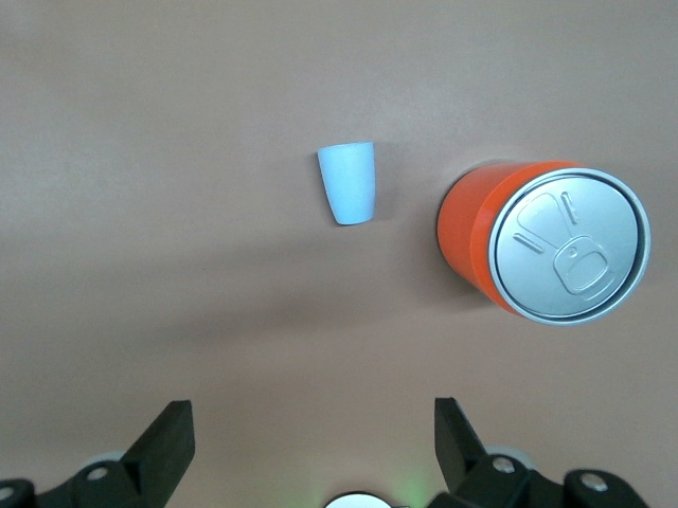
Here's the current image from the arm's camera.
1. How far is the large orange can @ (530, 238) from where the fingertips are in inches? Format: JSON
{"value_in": 13.1}
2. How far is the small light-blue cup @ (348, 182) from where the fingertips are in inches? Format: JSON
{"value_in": 16.3}
